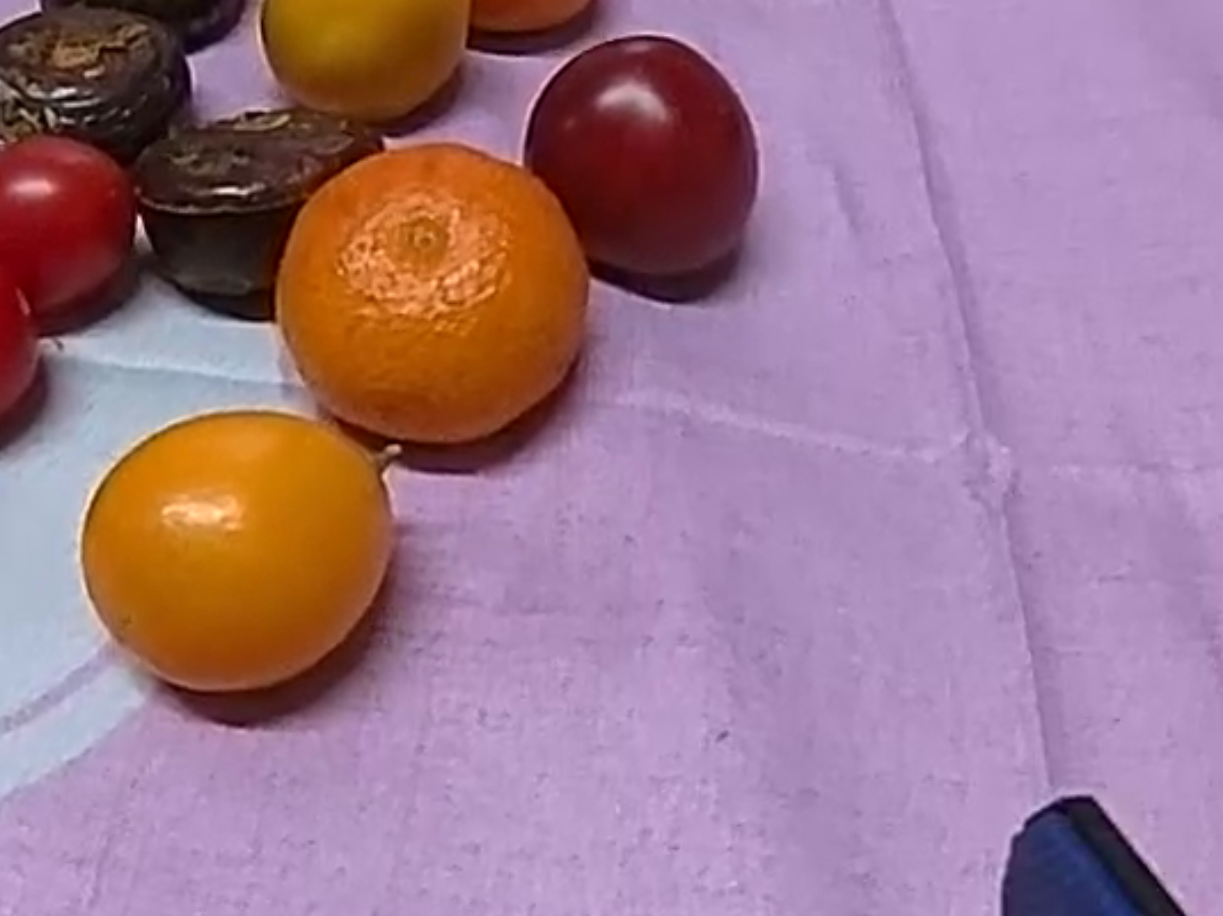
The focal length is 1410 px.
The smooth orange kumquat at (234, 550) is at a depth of 16.6 centimetres.
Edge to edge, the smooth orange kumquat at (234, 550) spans 3.9 centimetres.
